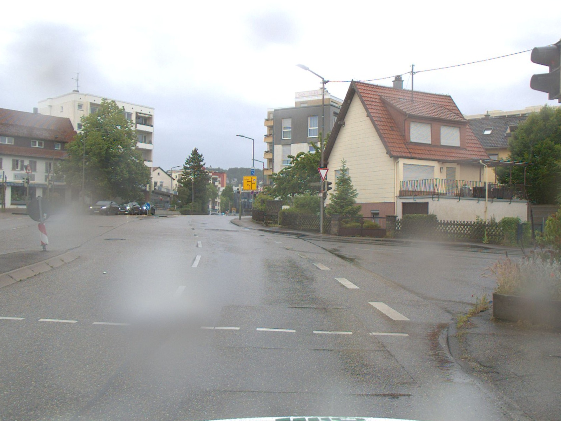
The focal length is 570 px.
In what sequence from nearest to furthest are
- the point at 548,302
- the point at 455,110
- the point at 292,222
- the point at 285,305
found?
the point at 548,302, the point at 285,305, the point at 292,222, the point at 455,110

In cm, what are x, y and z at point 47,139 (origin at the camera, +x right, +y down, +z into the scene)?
(-3138, -910, 7696)

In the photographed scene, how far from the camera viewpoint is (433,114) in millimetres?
34803

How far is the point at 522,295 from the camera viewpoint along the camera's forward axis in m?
7.11

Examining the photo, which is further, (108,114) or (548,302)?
(108,114)

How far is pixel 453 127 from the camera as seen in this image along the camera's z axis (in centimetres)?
3548

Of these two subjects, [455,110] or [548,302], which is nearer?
[548,302]

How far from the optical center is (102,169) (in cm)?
7080

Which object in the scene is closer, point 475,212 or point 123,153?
point 475,212

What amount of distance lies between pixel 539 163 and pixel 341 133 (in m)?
14.2

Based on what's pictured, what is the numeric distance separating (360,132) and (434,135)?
4564 millimetres

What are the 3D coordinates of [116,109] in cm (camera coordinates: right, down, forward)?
(-2123, -1245, 7351)

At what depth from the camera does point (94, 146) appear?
229ft

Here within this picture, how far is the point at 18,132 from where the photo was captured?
7491 cm

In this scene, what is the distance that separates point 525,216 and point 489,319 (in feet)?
92.7

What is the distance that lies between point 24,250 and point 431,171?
25.1 meters

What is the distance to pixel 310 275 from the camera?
41.0 feet

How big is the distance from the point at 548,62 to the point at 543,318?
291 centimetres

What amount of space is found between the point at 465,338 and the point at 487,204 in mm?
26905

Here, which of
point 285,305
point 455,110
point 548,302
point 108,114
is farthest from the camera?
point 108,114

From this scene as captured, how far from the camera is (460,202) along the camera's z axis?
101 ft

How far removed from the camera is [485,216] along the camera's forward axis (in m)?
31.6

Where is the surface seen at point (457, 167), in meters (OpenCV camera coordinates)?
(10.89, -2.51, 34.73)
